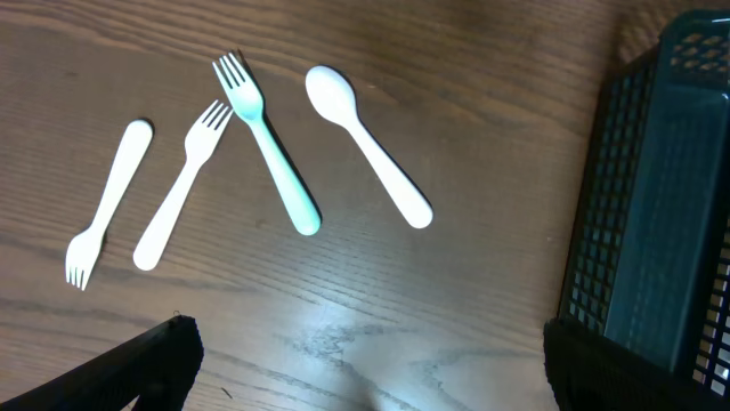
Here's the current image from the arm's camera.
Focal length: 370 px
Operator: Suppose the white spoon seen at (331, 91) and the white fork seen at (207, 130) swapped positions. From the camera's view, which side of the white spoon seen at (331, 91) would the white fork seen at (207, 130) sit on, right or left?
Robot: right
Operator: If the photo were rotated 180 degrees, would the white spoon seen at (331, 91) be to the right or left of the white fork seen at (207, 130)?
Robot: left
